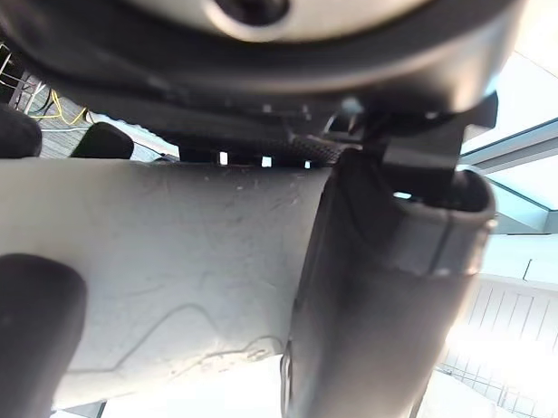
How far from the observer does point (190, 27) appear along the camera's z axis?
45 millimetres

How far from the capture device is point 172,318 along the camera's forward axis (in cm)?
8.1

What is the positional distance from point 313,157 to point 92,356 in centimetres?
8.6

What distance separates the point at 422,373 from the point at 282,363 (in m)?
0.042

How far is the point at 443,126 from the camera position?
53 mm

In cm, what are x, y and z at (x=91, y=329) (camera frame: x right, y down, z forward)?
(-5.1, 3.3, 7.7)

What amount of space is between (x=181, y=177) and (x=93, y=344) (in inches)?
2.06

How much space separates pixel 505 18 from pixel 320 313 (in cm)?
6.3

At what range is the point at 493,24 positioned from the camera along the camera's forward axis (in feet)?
0.126

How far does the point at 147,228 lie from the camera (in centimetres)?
8.3

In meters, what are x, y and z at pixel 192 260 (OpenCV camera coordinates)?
(-0.026, 0.015, 0.083)

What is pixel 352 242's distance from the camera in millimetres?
56

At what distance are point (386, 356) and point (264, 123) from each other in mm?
59

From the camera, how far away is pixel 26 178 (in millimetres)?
78

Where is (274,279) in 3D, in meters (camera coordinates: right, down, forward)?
(-0.001, 0.023, 0.087)

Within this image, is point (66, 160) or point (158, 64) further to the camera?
point (66, 160)

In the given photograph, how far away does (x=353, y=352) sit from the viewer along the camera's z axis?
61 millimetres

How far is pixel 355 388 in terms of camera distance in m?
0.065

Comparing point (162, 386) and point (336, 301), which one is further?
point (162, 386)

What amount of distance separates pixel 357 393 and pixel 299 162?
72 millimetres
